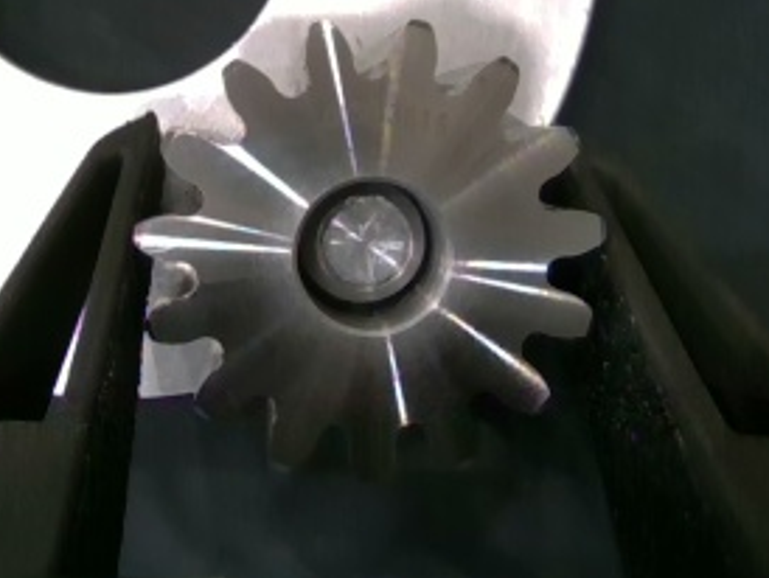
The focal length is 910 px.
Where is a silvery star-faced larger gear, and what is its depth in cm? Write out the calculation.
Pixel: (363, 253)
Edge pixels: (152, 323), (569, 164)
Size in pixels = √((569 - 152)² + (323 - 164)²) = 446 px
Actual size ≈ 4.8 cm
Depth = focal length × actual size / size in pixels = 910 × 4.8 / 446 = 9.8 cm
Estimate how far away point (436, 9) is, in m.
0.127
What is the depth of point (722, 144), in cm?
13.9
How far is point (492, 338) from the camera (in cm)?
9.6
